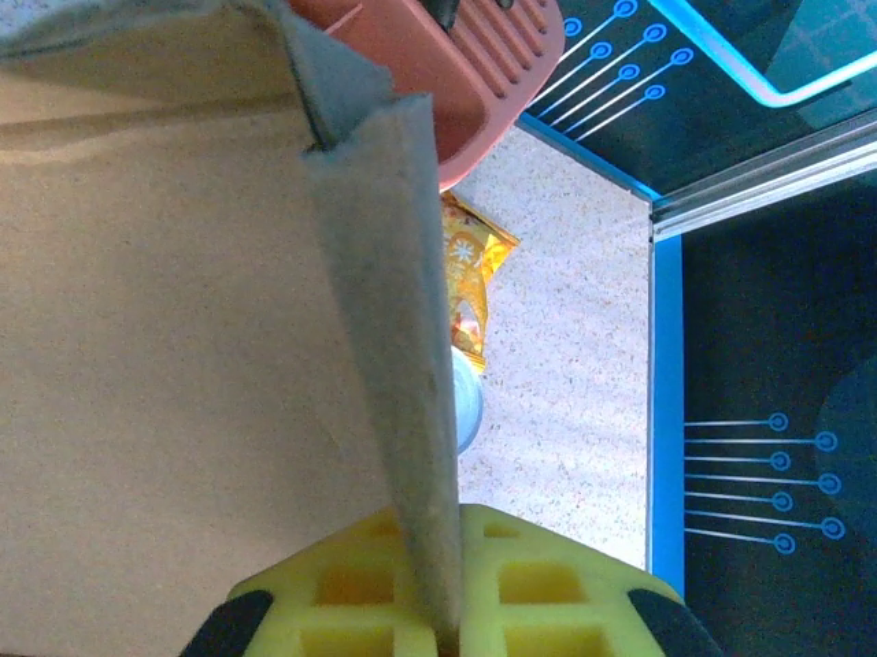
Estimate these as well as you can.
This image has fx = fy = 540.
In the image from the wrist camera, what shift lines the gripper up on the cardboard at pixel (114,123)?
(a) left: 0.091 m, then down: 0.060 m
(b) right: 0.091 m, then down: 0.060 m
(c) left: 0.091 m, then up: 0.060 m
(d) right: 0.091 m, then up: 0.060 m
c
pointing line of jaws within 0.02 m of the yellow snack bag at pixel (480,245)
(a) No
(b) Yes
a
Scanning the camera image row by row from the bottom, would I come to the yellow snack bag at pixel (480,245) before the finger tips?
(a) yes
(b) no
b
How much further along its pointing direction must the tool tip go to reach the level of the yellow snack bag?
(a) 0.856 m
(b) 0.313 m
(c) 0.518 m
b
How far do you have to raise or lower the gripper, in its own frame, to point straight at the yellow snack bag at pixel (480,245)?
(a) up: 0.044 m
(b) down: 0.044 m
b
